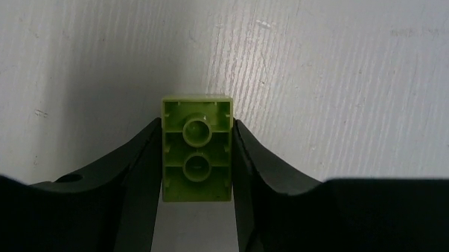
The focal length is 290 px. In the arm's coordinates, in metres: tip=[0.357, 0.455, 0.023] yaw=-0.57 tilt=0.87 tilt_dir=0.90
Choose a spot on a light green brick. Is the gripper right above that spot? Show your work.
Light green brick: pixel (196, 160)
Going straight down, the gripper lands at: (198, 126)
Gap right in the picture ~ -0.001 m
Gap up in the picture ~ -0.013 m
Picture right, in the arm's axes = (cos(yaw), sin(yaw)) = (cos(-0.57), sin(-0.57)) = (0.842, -0.540)
Picture up, in the arm's axes = (-sin(yaw), cos(yaw)) = (0.540, 0.842)
Move = gap right * picture right + gap up * picture up = -0.001 * (0.842, -0.540) + (-0.013) * (0.540, 0.842) = (-0.008, -0.010) m
New position = tip + move = (0.357, 0.455) + (-0.008, -0.010) = (0.349, 0.445) m
Distance to move = sqrt((-0.008)**2 + (-0.010)**2) = 0.013 m
Lined up (within 0.02 m)? 0.013 < 0.02, so yes
